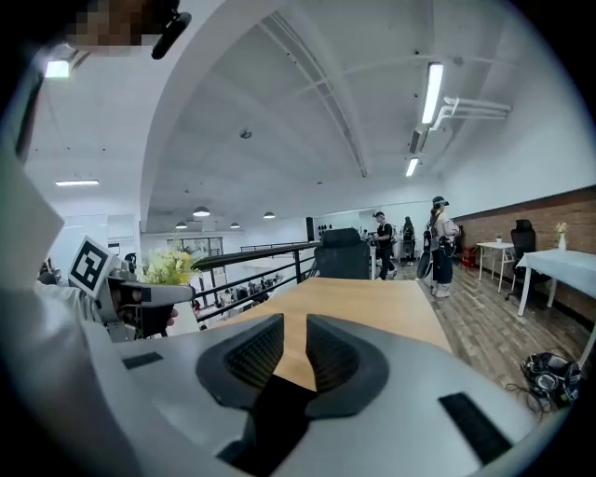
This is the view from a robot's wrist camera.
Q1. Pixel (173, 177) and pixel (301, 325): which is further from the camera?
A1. pixel (173, 177)

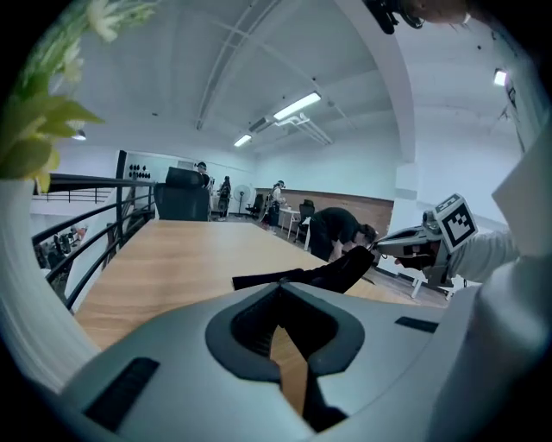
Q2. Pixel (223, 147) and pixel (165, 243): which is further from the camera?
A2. pixel (223, 147)

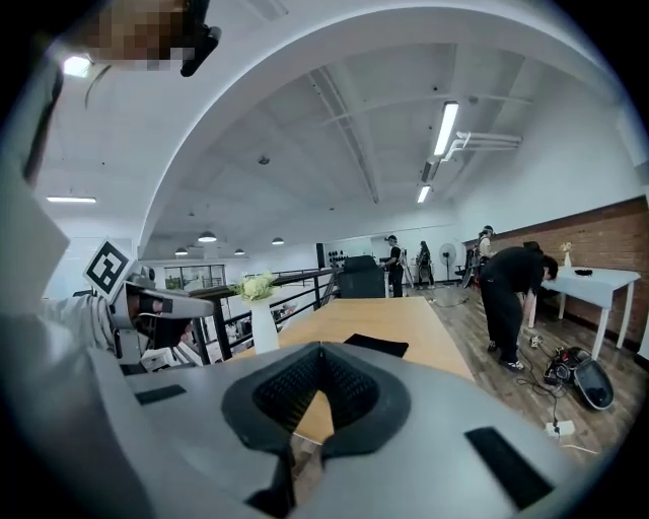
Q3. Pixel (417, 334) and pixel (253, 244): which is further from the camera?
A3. pixel (253, 244)

